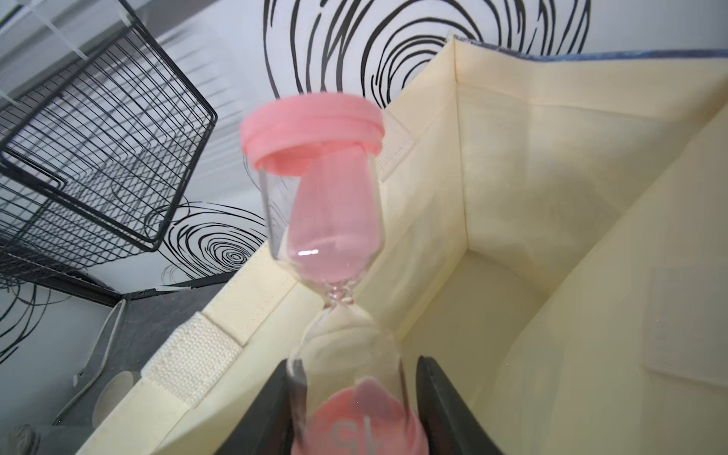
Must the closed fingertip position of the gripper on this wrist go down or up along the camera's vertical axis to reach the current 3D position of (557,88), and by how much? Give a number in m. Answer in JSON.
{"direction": "up", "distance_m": 0.130}

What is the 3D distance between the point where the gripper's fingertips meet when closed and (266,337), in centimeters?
10.1

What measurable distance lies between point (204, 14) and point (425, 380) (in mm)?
322

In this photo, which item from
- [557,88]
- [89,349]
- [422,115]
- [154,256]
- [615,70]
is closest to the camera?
[615,70]

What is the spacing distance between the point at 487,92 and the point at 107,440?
316mm

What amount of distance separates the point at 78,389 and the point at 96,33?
732mm

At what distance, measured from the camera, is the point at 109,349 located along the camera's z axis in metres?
0.58

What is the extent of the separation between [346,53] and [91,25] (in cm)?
21.4

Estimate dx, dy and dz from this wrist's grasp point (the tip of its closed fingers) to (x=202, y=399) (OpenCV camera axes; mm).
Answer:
(-95, 47, 59)

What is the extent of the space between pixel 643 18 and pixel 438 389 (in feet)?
1.18

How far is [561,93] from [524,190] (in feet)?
0.30

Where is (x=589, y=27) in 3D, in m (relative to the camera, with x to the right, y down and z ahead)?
(0.218, -0.174, 0.238)

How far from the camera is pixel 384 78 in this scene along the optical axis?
284 millimetres

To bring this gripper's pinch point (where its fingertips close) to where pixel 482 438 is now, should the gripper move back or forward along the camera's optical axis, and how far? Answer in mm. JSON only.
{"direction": "back", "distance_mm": 35}

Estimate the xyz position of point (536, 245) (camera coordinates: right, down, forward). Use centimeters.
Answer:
(19.0, 1.9, 27.0)

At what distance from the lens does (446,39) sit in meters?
0.25

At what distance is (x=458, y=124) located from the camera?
0.23 meters

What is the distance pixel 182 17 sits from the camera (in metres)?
0.24

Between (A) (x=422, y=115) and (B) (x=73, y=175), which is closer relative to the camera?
(A) (x=422, y=115)

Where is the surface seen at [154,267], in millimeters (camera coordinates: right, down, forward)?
(-496, 93, 621)

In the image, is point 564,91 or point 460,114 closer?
point 564,91

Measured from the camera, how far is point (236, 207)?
1.510 feet

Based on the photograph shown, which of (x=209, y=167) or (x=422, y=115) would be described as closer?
(x=422, y=115)

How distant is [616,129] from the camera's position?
150 mm

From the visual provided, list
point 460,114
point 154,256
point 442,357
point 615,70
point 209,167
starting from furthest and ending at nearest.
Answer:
point 154,256
point 209,167
point 442,357
point 460,114
point 615,70

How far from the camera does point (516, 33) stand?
241 millimetres

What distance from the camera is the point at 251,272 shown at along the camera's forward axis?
17.2cm
